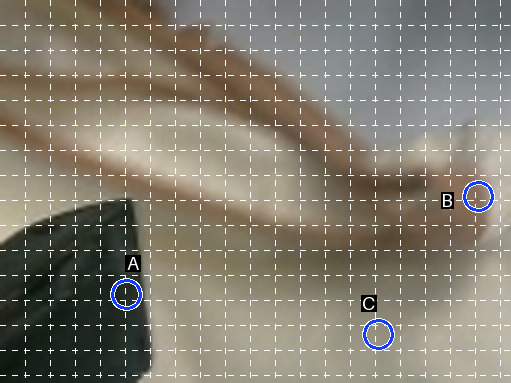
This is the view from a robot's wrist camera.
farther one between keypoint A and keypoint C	keypoint C
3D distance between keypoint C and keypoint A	77 mm
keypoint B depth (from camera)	143 mm
